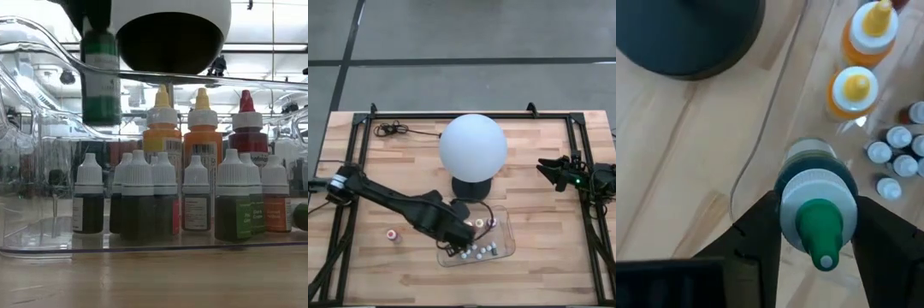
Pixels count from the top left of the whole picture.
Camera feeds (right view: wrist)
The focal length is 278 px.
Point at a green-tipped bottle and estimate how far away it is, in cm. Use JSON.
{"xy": [815, 205], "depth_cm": 8.8}
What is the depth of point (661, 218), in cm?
29.0
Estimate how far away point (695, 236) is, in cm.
28.9
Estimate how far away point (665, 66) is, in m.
0.245
